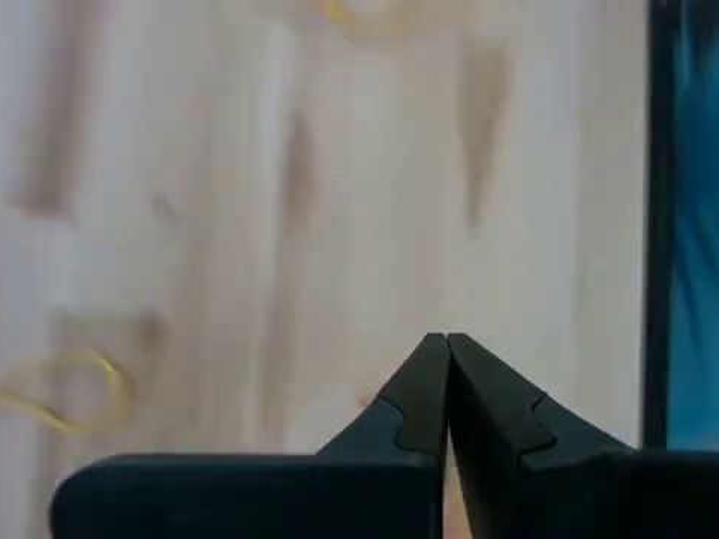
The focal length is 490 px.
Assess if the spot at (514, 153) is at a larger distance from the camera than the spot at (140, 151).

yep

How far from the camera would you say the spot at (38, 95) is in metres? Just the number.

0.225

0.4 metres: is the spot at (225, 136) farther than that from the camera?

nope

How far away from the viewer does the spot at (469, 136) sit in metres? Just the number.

0.270

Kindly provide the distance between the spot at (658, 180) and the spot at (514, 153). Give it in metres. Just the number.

0.105

